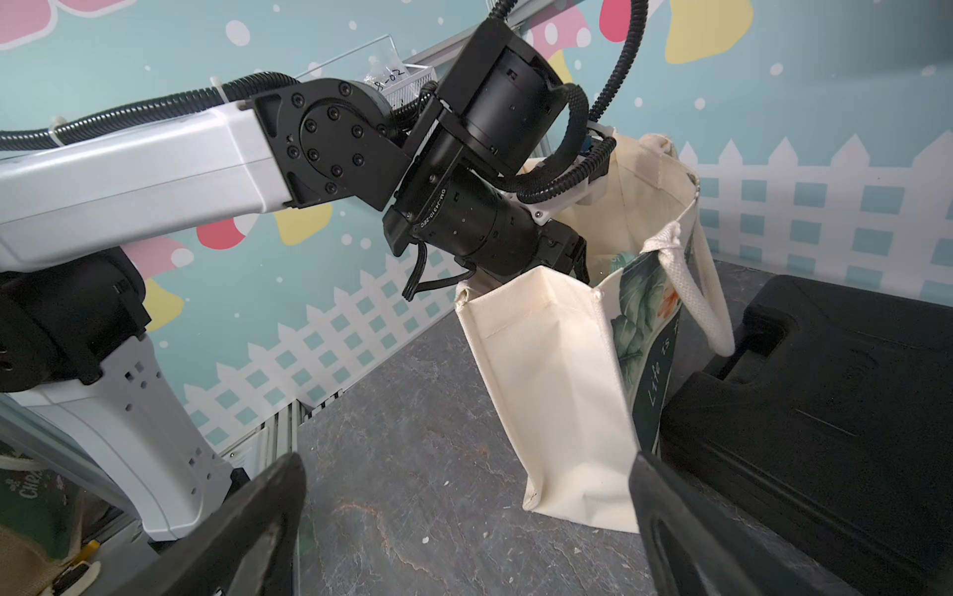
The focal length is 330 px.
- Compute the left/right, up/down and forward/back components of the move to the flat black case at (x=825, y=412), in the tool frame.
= right by 27.8 cm / down by 11.0 cm / forward by 13.2 cm
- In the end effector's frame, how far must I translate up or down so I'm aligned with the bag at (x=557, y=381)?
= down by 8.8 cm
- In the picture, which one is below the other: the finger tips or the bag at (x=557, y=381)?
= the finger tips
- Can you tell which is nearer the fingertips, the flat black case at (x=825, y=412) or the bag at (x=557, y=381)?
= bag
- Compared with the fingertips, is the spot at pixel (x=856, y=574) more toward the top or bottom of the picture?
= bottom
